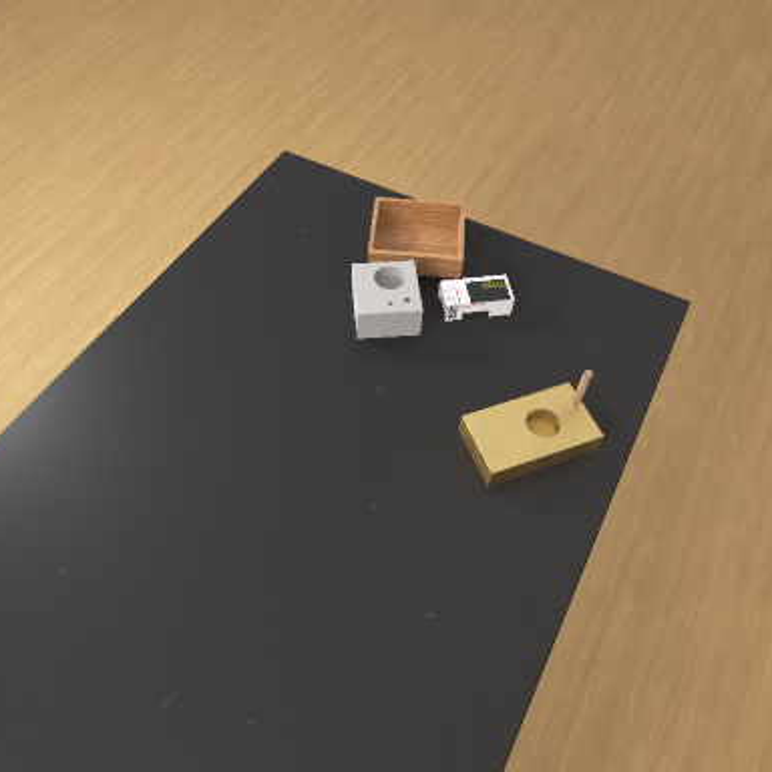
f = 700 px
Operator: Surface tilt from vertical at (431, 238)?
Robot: 90°
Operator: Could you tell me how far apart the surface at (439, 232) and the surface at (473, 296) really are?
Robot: 13.8 cm
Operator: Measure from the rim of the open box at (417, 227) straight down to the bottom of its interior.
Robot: 2.8 cm
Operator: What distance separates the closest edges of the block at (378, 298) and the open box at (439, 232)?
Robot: 1.8 cm
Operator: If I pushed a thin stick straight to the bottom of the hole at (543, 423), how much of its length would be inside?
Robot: 2.0 cm
